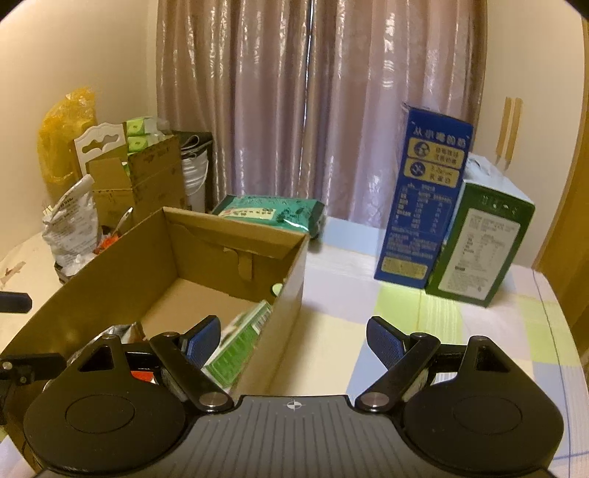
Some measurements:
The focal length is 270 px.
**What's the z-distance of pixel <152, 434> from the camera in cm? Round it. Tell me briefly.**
4 cm from the camera.

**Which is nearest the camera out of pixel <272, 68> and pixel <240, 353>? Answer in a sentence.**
Pixel <240, 353> is the nearer one.

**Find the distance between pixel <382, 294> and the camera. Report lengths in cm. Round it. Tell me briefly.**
41 cm, roughly.

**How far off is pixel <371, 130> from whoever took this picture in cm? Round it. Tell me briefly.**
Close to 119 cm.

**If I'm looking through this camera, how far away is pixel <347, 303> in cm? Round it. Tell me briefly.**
Depth: 39 cm.

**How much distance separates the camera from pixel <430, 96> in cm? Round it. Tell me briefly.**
Looks like 97 cm.

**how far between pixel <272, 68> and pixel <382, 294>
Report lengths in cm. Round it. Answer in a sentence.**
That's roughly 125 cm.

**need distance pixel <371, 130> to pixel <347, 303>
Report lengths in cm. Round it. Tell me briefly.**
Roughly 108 cm in a straight line.

